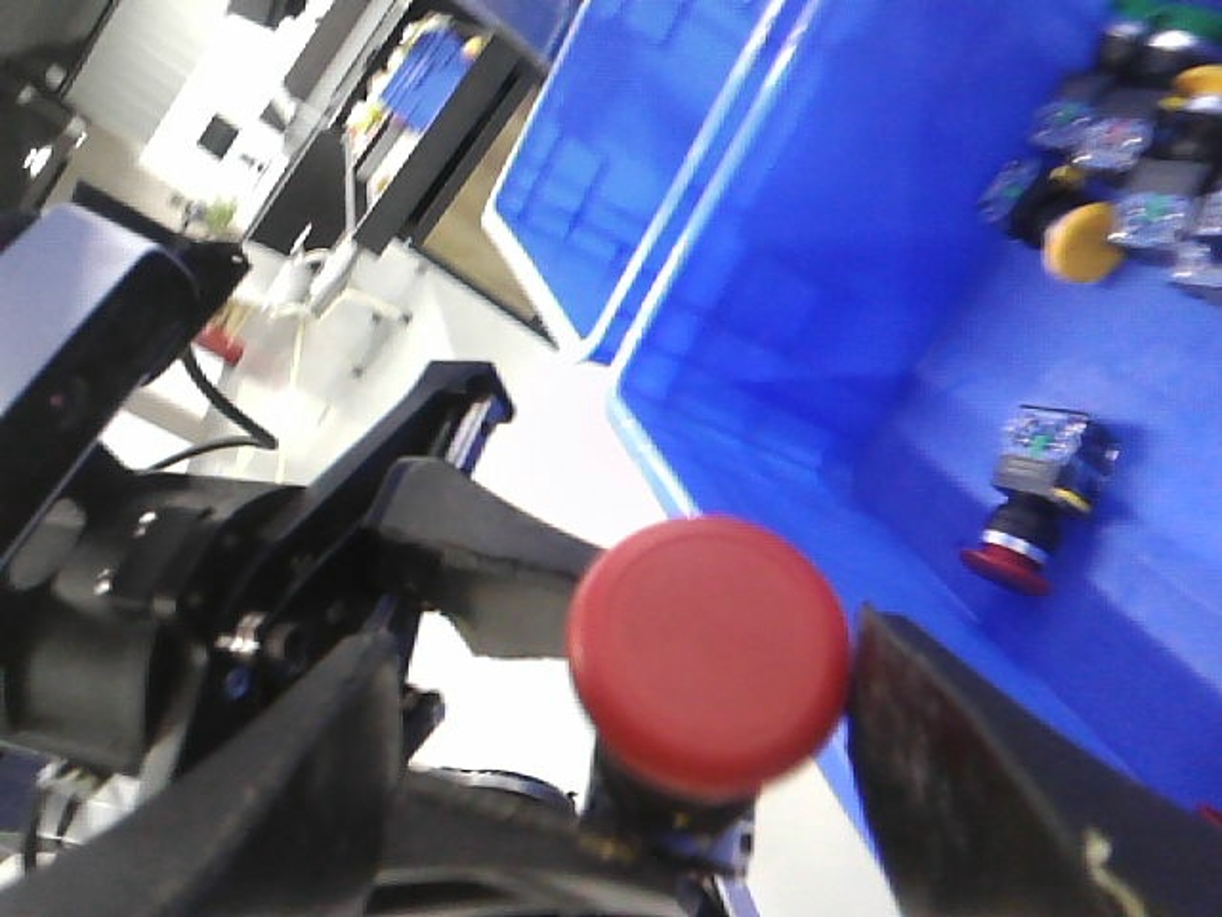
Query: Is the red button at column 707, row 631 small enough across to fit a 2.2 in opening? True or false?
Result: true
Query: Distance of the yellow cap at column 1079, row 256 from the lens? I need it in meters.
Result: 0.438 m or so.
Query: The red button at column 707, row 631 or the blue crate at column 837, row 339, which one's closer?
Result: Closer: the red button
